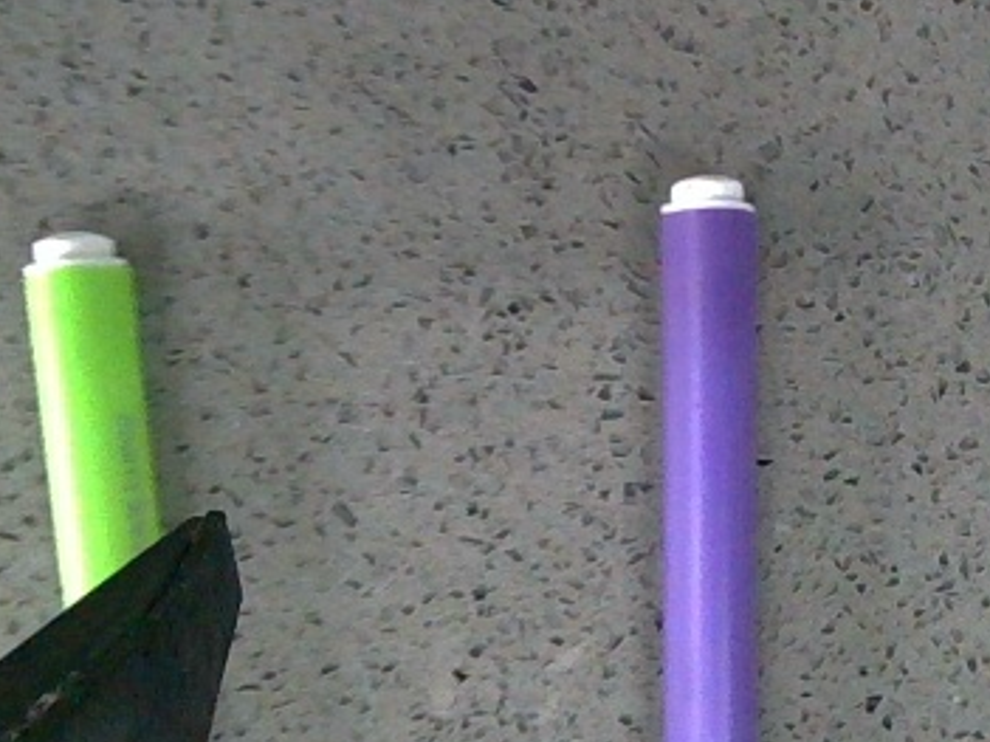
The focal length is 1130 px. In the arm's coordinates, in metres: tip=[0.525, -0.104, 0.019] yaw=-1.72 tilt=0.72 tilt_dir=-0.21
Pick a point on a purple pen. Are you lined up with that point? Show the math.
Purple pen: pixel (715, 534)
Where the gripper would land if lowered straight down: (594, 555)
Error right in the picture ≈ 0.019 m
Error up in the picture ≈ 0.004 m
Picture right, in the arm's axes = (cos(yaw), sin(yaw)) = (cos(-1.72), sin(-1.72)) = (-0.149, -0.989)
Picture up, in the arm's axes = (-sin(yaw), cos(yaw)) = (0.989, -0.149)
Move = error right × picture right + error up × picture up = 0.019 × (-0.149, -0.989) + 0.004 × (0.989, -0.149) = (0.001, -0.019) m
Target = tip + move = (0.525, -0.104) + (0.001, -0.019) = (0.526, -0.123) m
Length of the move = √(0.001² + (-0.019)²) = 0.019 m
Lined up (within 0.02 m)? 0.019 < 0.02, so yes
